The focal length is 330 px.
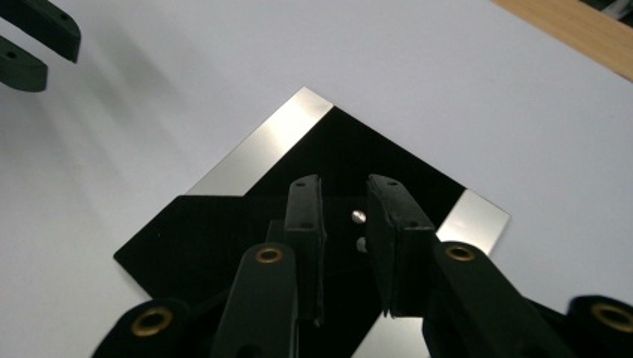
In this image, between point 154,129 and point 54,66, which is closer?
point 154,129

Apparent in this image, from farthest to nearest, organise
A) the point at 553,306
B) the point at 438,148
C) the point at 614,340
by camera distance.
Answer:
the point at 438,148 → the point at 553,306 → the point at 614,340

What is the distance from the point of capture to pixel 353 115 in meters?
0.224

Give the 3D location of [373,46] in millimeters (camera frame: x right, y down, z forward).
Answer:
(46, -105, 253)

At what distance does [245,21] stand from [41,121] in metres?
0.166

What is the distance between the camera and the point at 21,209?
0.194 meters

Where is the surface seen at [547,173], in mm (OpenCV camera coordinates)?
(148, -4, 205)

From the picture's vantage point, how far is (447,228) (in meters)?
0.188

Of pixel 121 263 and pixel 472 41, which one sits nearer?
pixel 121 263

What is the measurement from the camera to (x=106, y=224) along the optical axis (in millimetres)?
189

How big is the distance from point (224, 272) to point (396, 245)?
117 millimetres

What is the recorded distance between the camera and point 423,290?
0.255 feet

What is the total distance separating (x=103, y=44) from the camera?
0.840 ft

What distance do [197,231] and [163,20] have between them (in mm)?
195

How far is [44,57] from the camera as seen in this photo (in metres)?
0.249

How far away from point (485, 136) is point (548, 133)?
44 mm

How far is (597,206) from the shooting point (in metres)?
0.195
